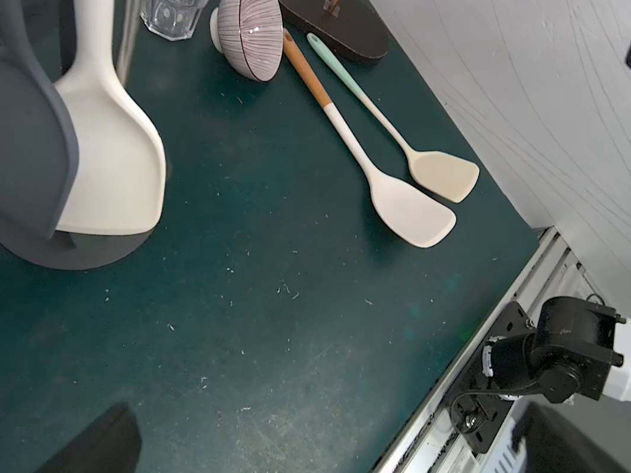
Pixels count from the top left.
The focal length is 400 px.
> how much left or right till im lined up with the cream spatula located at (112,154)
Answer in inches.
left 5.1in
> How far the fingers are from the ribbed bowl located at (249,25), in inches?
about 17.0in
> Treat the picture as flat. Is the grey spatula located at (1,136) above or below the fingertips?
above
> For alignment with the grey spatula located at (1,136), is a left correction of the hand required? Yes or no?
yes
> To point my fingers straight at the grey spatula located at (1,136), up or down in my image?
up
